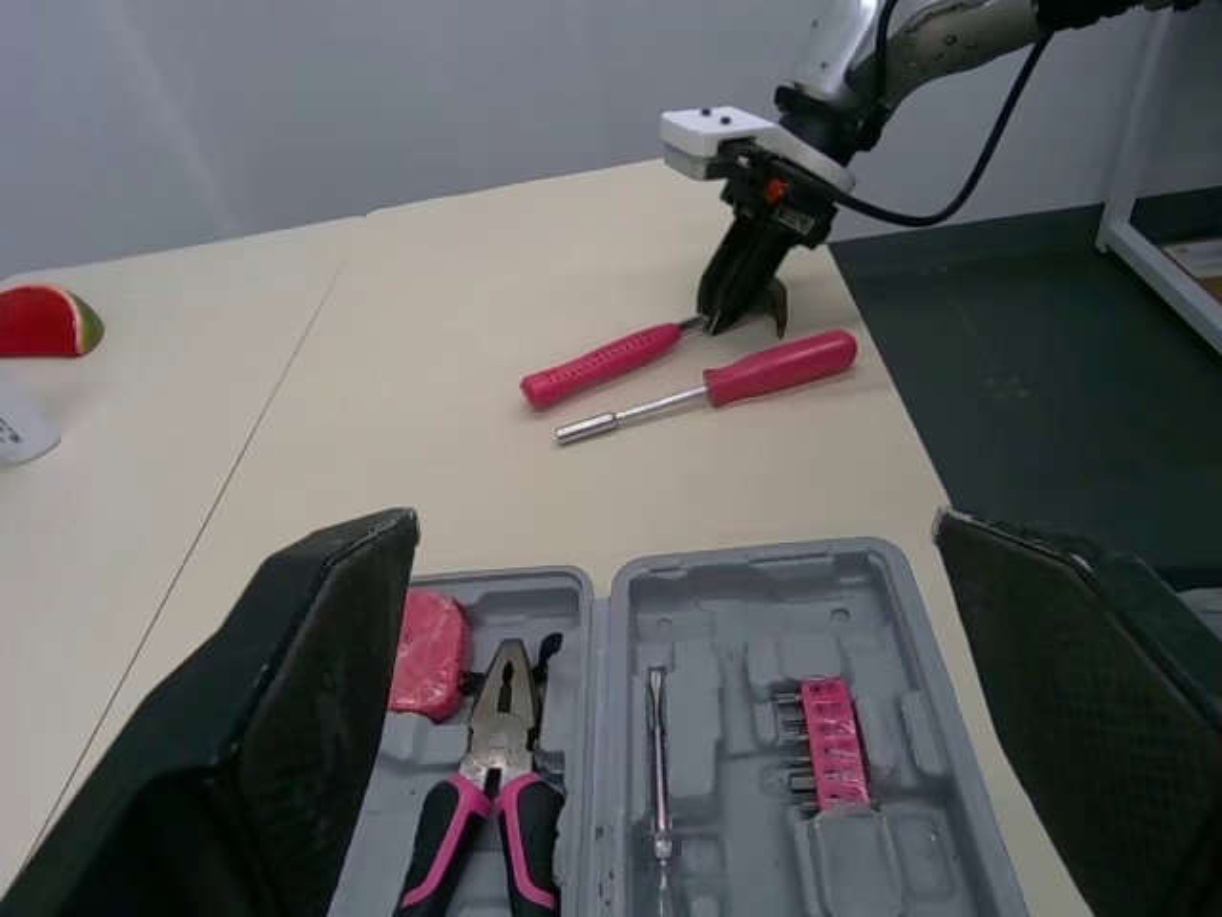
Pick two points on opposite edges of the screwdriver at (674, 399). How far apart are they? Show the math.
Real size ≈ 17.3 cm
Edge pixels: (555, 435), (855, 345)
Apparent size = √((855 − 555)² + (435 − 345)²) = 313 px
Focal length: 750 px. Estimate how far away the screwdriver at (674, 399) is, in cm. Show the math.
Depth = focal length × real size ÷ apparent size = 750 × 17.3 ÷ 313 = 41.5 cm
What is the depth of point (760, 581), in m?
0.31
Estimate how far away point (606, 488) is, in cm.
39.1
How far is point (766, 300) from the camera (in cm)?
47.4
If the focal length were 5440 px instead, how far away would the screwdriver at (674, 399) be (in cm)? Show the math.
Depth = focal length × real size ÷ apparent size = 5440 × 17.3 ÷ 313 = 300.7 cm
